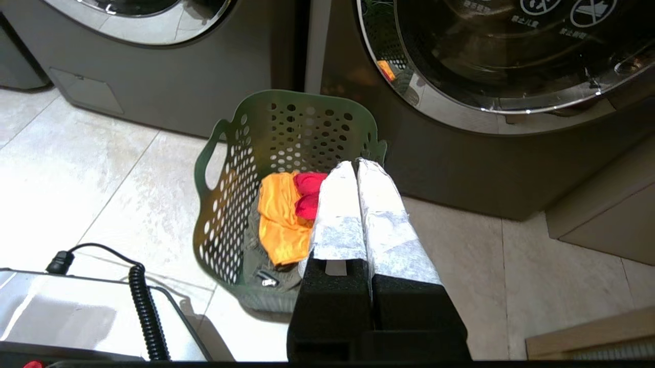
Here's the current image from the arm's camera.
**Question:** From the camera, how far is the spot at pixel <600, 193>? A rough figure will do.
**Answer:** About 75 centimetres from the camera.

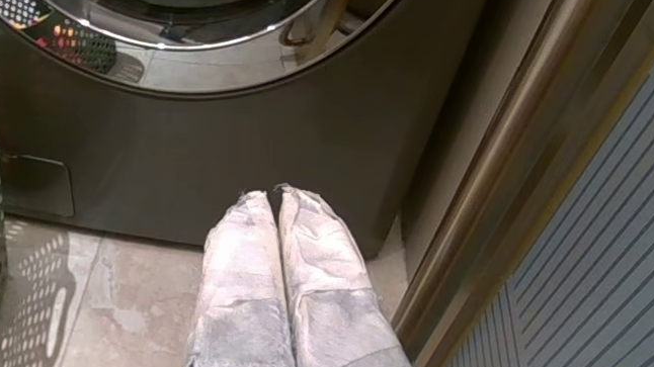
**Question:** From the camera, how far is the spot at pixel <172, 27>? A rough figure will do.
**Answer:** About 69 centimetres from the camera.

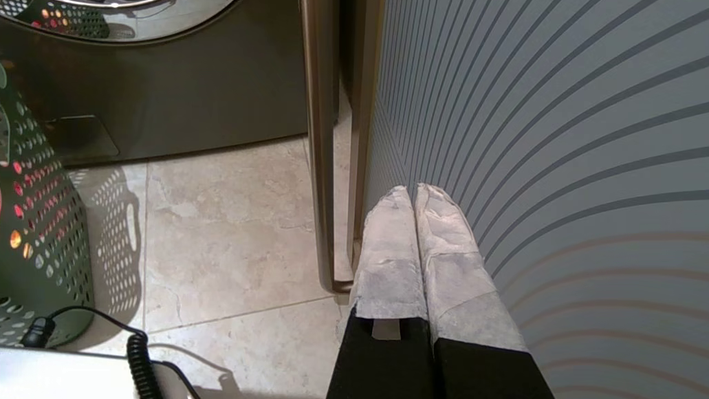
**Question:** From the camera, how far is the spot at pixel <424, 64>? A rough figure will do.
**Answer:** About 32 centimetres from the camera.

